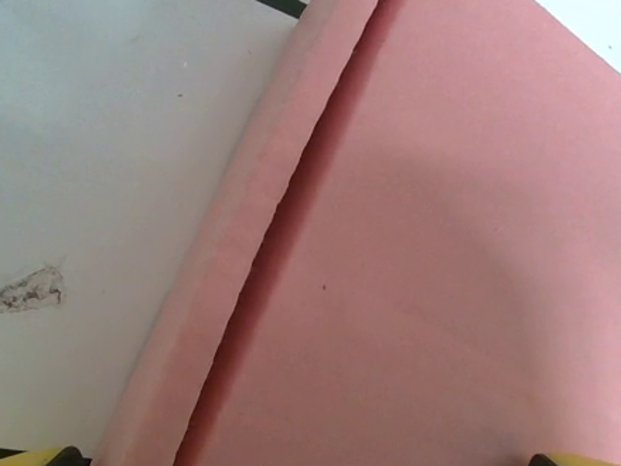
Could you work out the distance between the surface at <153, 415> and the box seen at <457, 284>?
About 47 mm.
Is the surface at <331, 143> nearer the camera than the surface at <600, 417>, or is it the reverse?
The surface at <331, 143>.
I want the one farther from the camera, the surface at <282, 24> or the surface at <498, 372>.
The surface at <282, 24>.
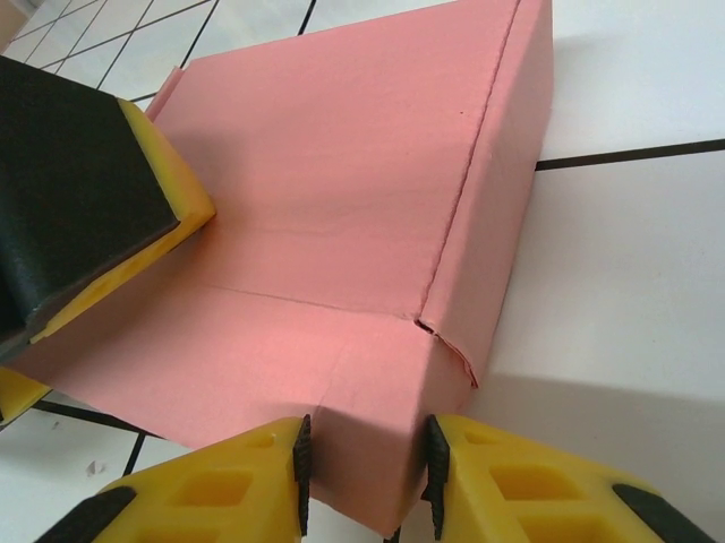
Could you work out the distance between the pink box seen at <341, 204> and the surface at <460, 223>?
About 33 mm.
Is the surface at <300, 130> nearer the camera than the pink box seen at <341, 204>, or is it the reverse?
The pink box seen at <341, 204>.
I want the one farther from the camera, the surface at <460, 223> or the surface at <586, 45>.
The surface at <586, 45>.
